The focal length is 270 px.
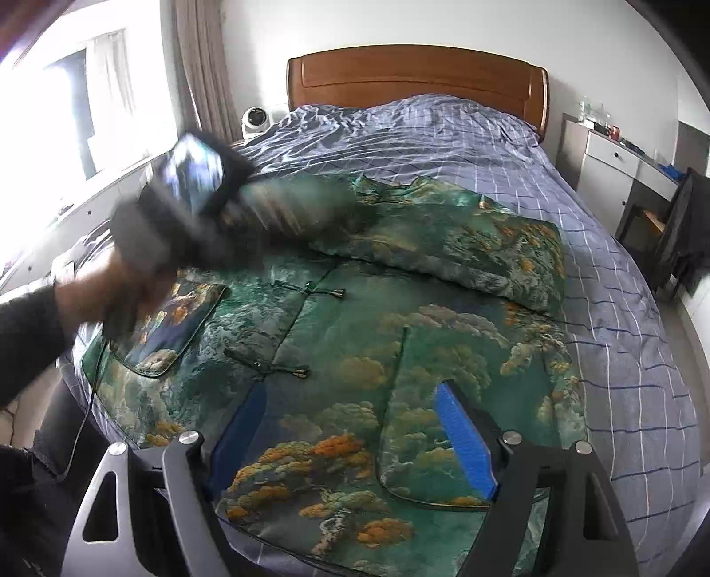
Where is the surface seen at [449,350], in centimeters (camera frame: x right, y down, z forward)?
(8.0, 3.6, 20.6)

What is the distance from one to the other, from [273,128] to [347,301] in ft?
4.99

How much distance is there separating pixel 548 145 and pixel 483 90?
2.073 feet

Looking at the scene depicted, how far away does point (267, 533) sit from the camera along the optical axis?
5.05 inches

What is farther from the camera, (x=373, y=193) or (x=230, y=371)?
(x=373, y=193)

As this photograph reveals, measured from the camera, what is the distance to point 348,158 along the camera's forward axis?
733 mm

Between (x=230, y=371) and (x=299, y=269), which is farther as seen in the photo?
(x=299, y=269)

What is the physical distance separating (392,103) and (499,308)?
1622mm

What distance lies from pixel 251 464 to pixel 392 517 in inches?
4.08

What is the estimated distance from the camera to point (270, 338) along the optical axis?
9.34 inches

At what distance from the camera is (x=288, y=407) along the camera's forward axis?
192 mm

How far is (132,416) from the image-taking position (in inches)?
7.56

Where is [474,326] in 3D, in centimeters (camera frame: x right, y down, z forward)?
(11.1, 1.8, 22.5)

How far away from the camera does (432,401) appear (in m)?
0.18

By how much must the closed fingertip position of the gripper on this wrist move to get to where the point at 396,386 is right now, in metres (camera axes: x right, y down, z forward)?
(0.034, 0.023, 0.064)

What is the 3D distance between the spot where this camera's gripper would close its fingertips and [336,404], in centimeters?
7.1

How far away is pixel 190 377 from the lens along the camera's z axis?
213 mm

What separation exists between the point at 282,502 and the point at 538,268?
0.35 meters

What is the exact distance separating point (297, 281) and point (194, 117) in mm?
2424

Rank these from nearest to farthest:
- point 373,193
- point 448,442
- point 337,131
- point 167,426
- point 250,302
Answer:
point 448,442 < point 167,426 < point 250,302 < point 373,193 < point 337,131

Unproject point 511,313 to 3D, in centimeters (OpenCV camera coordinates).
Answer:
(16.5, 0.7, 24.3)

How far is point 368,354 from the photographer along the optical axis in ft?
0.70

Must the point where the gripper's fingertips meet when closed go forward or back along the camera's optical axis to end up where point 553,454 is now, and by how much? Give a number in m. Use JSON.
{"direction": "back", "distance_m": 0.070}

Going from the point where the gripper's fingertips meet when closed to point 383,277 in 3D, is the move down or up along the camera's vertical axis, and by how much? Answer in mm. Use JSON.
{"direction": "up", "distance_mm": 67}

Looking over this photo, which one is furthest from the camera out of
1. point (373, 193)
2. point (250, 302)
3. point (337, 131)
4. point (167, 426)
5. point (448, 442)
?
point (337, 131)

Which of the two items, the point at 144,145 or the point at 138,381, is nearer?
the point at 138,381

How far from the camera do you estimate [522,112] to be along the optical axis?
1136 millimetres
